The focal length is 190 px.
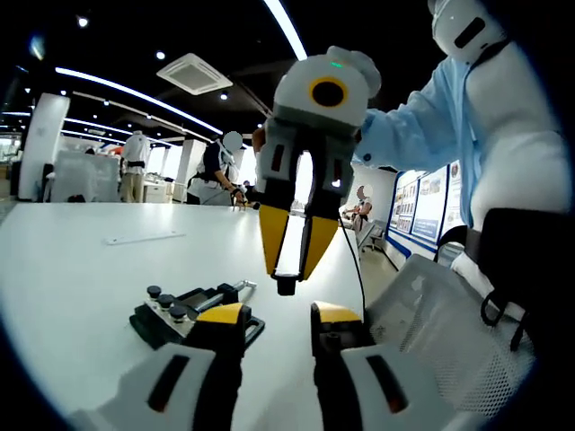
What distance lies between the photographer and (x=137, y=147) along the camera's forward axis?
80.84 inches

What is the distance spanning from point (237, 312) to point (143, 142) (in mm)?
3216

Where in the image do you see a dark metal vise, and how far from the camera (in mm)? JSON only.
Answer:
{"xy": [163, 326], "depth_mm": 141}

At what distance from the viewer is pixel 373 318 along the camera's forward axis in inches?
11.96

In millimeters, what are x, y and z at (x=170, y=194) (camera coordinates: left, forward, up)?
(3360, 4817, 746)

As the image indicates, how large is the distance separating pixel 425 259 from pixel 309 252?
280mm

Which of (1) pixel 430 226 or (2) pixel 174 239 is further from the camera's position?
(1) pixel 430 226

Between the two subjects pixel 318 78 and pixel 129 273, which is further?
pixel 129 273

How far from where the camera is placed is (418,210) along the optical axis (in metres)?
2.955

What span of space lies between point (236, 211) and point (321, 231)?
4.678 feet

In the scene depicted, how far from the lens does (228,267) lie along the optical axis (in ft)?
1.427

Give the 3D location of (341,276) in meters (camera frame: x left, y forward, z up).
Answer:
(-0.174, 0.535, -0.170)

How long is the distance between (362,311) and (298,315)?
148mm

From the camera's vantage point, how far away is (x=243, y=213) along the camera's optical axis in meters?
1.503

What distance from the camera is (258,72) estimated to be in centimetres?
212.5

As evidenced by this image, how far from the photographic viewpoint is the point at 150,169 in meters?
5.271

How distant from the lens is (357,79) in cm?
10.1

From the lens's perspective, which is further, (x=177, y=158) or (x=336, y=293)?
(x=177, y=158)
